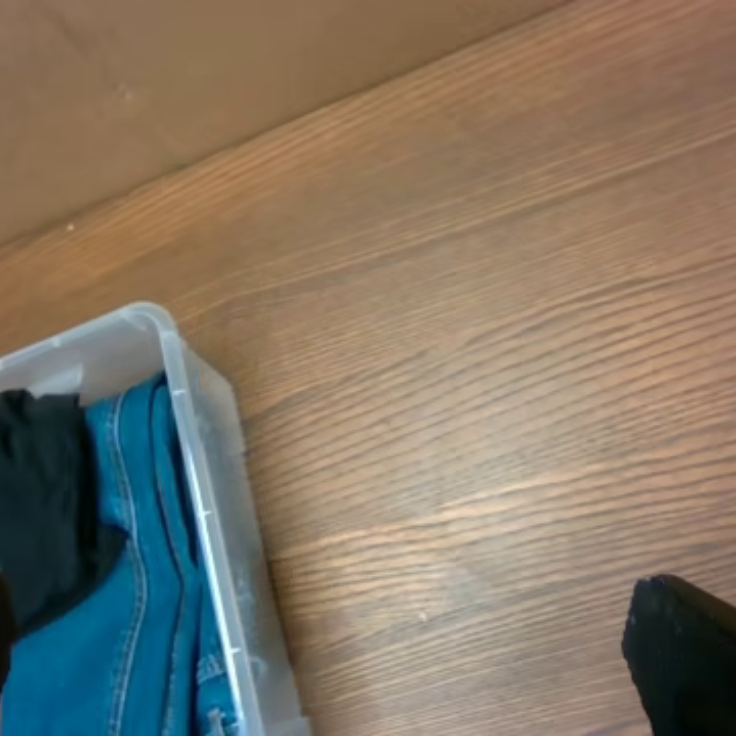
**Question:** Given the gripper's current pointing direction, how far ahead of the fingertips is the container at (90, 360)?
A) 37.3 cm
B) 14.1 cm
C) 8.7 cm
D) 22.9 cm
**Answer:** A

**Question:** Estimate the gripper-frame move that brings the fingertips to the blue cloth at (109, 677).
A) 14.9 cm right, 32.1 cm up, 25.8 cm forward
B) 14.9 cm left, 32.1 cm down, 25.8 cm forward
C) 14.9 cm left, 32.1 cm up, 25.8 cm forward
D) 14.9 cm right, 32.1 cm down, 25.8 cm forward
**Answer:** B

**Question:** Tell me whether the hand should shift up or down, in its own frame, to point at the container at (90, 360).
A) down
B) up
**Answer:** A

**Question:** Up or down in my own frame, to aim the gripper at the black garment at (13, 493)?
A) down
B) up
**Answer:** A

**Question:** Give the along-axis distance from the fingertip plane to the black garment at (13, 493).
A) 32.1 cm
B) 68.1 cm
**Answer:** A

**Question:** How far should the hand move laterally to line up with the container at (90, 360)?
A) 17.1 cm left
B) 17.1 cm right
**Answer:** A

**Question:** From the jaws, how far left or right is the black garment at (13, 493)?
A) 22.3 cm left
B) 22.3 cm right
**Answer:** A

